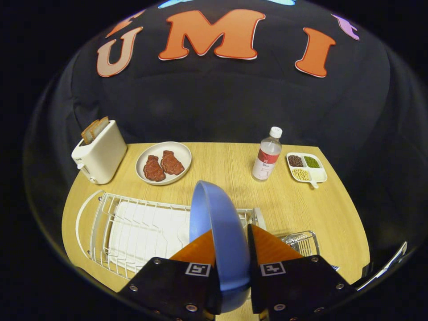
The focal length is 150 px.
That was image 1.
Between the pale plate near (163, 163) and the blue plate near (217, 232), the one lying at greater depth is the pale plate.
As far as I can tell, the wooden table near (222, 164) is 469 millimeters from the camera.
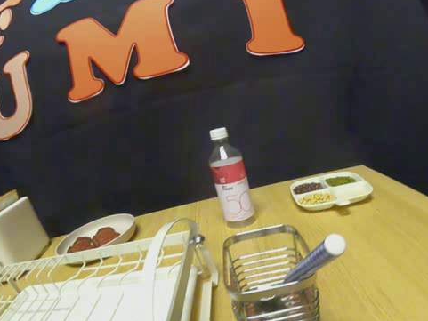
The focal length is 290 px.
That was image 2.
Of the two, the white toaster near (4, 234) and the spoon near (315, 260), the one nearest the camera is the spoon.
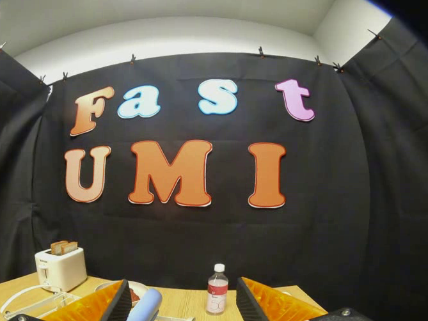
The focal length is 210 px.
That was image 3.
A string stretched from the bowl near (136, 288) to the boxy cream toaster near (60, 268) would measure 281 millimeters.
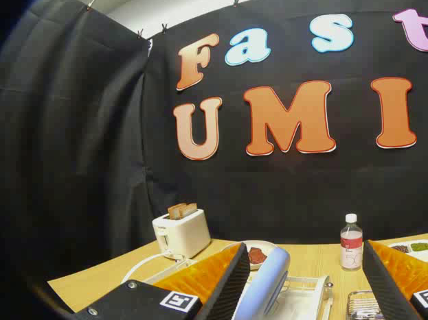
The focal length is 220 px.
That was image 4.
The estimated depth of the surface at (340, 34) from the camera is 656 millimeters.
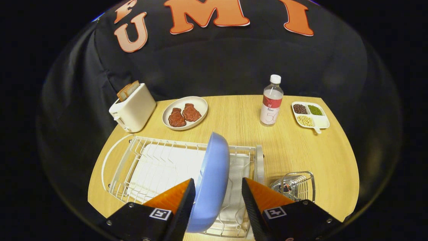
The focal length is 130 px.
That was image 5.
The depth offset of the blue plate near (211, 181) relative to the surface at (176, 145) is -277 millimeters.
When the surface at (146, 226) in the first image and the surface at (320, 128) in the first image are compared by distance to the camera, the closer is the surface at (146, 226) in the first image.
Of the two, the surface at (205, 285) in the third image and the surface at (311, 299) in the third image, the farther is the surface at (205, 285) in the third image.
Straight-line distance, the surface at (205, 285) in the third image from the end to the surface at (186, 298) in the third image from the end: 163 millimeters.
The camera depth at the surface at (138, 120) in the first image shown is 590 millimeters.
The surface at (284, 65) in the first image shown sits 361 millimeters from the camera.
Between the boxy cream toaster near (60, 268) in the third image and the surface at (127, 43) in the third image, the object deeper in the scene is the surface at (127, 43) in the third image.
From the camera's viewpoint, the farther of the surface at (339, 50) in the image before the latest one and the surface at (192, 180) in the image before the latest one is the surface at (192, 180) in the image before the latest one.
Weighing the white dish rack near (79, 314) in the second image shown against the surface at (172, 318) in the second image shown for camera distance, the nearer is the surface at (172, 318) in the second image shown.
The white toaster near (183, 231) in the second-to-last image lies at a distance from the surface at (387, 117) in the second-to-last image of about 816 millimeters.
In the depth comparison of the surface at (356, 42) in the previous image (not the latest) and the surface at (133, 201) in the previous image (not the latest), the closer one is the surface at (356, 42) in the previous image (not the latest).
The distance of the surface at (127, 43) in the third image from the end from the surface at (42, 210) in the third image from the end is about 1350 millimeters.
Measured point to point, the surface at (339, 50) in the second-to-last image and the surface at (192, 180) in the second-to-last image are 893 millimeters apart.
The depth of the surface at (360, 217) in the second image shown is 407 millimeters.
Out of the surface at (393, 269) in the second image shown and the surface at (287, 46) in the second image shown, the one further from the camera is the surface at (287, 46) in the second image shown.
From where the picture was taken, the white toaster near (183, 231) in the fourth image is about 696 millimeters away.
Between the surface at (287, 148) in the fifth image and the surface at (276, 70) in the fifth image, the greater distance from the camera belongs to the surface at (276, 70) in the fifth image.
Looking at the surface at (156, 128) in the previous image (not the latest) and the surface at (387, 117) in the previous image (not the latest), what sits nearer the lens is the surface at (387, 117) in the previous image (not the latest).
